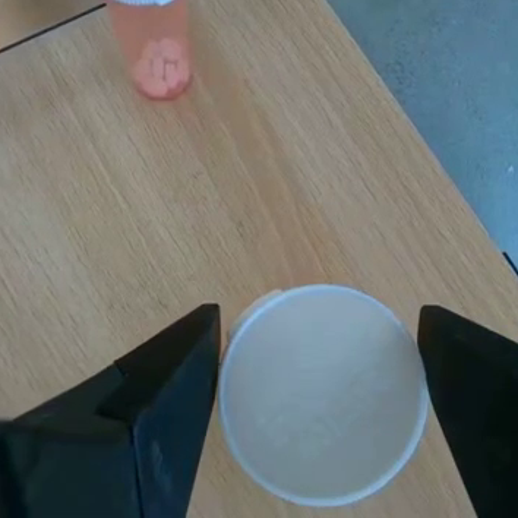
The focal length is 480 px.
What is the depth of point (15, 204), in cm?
16.1
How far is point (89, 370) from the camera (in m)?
0.153
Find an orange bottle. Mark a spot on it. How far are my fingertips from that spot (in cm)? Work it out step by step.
Where the fingertips would meet: at (318, 334), depth: about 10.9 cm
Orange bottle: at (148, 13), depth: about 13.0 cm
Ahead = object depth - fingertip depth = 13.0 - 10.9 = 2.1 cm
Right of the fingertips: about -4.5 cm
Down from the fingertips: about -8.4 cm
Distance = sqrt(ahead^2 + right^2 + down^2) = sqrt(2.1^2 + (-4.5)^2 + (-8.4)^2) = 9.8 cm
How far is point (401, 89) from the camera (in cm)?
125.1
